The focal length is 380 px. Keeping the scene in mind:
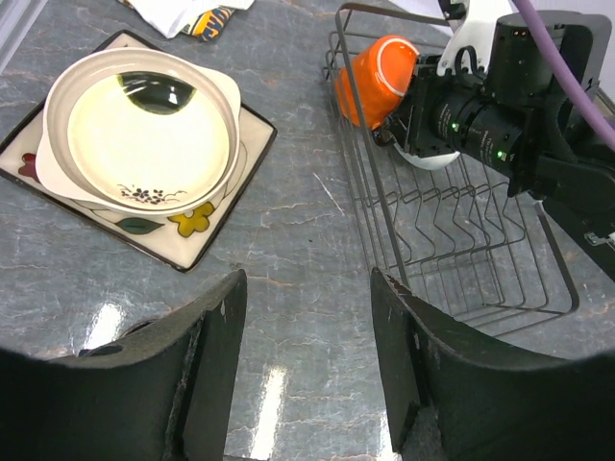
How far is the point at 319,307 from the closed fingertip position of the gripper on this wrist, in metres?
0.30

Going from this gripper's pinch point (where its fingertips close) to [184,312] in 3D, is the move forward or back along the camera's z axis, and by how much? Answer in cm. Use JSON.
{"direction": "back", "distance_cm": 4.9}

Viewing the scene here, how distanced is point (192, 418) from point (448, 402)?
0.177 ft

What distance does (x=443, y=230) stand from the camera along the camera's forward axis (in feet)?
1.80

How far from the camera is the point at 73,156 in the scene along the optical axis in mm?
346

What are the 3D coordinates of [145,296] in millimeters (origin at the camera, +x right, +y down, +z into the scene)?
(-168, 65, 376)

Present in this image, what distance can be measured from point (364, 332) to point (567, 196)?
27.1 centimetres

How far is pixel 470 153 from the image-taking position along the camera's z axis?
333 mm

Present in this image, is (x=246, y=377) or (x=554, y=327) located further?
(x=554, y=327)

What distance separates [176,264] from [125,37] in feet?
0.88

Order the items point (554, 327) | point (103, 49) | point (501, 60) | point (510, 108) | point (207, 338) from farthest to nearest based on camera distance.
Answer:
point (554, 327) > point (103, 49) > point (510, 108) > point (501, 60) > point (207, 338)

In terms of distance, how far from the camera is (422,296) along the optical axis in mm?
505

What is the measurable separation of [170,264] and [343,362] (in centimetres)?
22.4

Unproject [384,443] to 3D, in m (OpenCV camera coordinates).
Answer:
(0.083, 0.245, 0.432)

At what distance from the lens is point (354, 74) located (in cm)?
45.4

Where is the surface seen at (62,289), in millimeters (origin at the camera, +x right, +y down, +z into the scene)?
(-236, 54, 351)

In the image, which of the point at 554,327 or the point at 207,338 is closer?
the point at 207,338

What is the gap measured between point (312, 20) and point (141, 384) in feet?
1.98

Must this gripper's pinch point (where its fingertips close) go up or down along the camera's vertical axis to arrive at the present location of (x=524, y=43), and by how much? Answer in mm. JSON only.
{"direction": "up", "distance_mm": 146}

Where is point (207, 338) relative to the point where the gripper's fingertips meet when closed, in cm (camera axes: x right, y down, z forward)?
(-2.4, 0.8, -5.7)

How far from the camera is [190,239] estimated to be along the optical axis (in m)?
0.39

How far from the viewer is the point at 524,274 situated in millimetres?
591

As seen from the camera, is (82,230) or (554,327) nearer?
(82,230)

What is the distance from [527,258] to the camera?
0.60 m

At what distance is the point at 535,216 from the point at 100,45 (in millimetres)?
677

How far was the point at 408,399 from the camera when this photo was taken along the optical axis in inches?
3.60

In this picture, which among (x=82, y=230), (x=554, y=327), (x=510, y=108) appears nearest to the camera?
(x=510, y=108)
